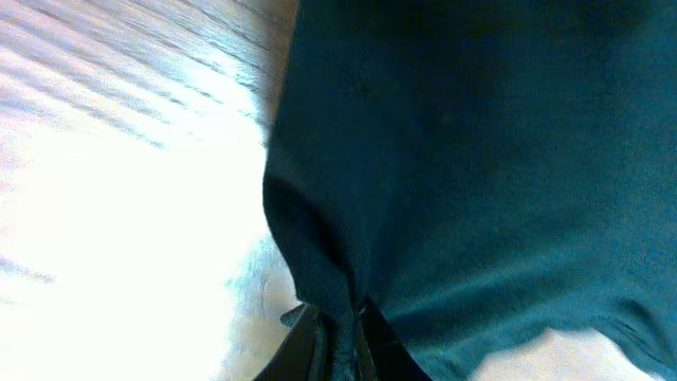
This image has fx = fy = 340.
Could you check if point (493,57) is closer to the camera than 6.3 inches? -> yes
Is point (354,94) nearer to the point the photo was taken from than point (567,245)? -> yes
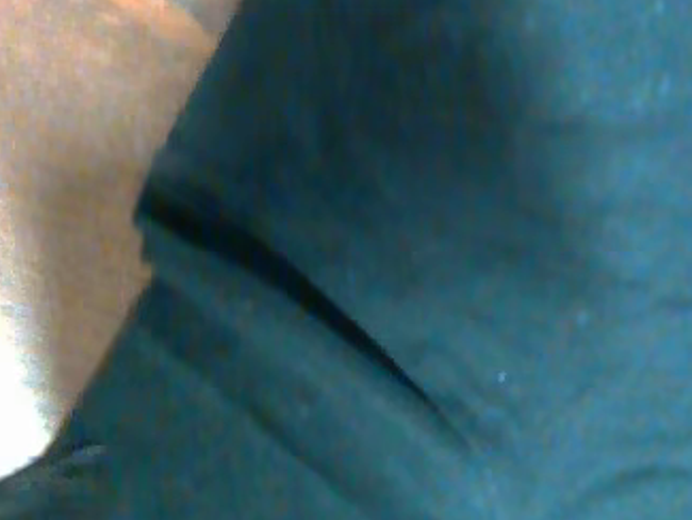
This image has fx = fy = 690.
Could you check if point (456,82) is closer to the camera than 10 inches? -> yes
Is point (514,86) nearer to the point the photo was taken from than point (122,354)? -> no
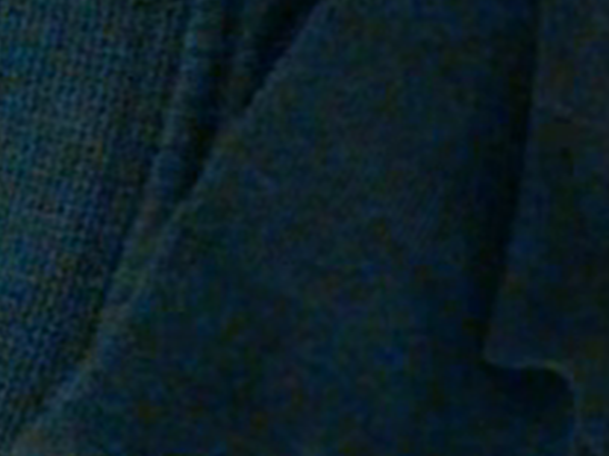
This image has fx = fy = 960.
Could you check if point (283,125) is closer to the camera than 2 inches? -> no
